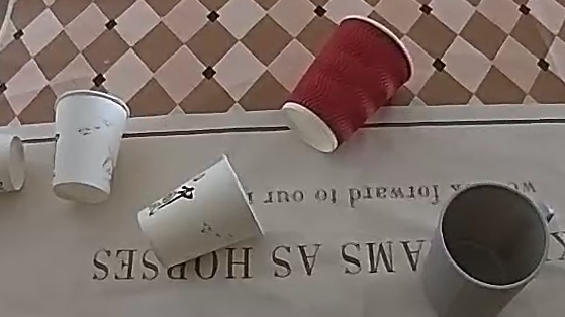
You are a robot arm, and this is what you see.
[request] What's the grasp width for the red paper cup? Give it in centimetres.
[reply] 7.7 cm.
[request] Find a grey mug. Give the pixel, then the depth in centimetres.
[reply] 484,252, 48.4 cm
